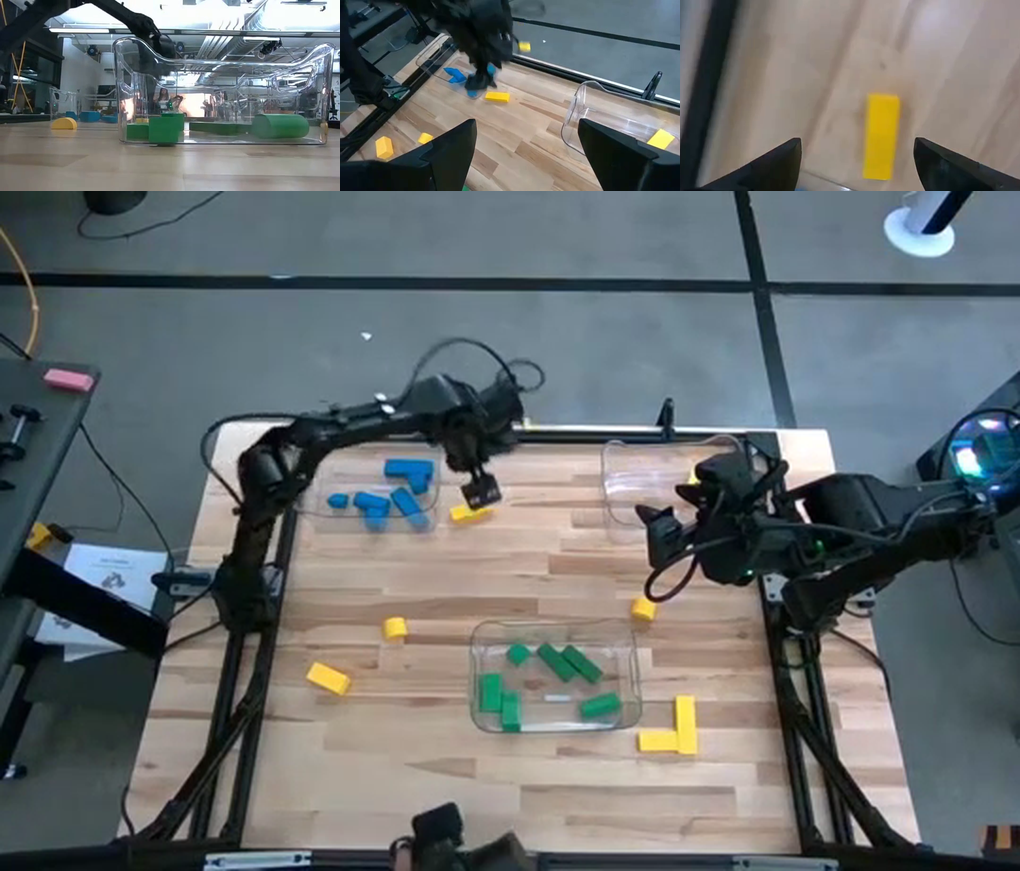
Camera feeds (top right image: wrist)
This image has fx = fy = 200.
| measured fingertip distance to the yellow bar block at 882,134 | 68 millimeters |
